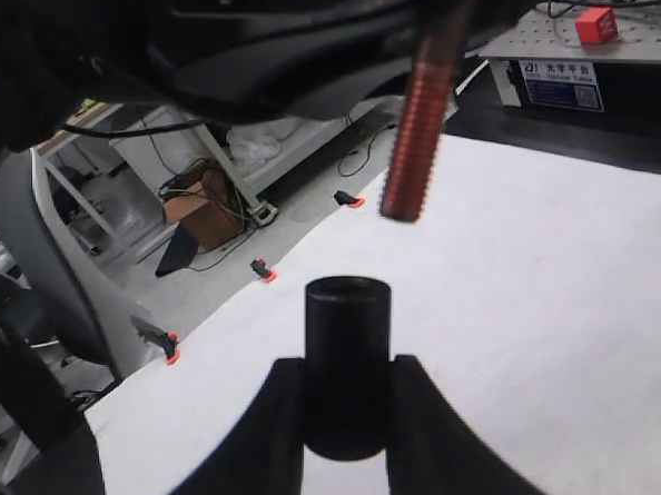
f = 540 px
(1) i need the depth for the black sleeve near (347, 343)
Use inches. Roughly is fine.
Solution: 4
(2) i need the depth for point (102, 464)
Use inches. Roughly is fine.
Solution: 24
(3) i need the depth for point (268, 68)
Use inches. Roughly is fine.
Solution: 6
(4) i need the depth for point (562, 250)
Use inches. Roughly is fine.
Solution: 20
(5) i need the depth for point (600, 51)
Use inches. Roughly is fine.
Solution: 25
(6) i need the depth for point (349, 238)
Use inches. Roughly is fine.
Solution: 28
